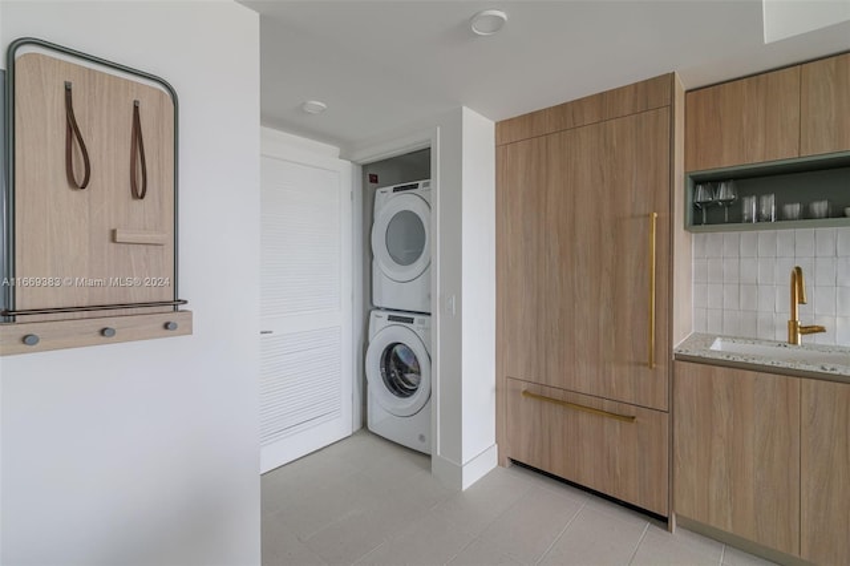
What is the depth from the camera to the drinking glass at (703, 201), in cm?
206.6
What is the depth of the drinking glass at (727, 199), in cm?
202.5
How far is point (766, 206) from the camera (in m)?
1.947
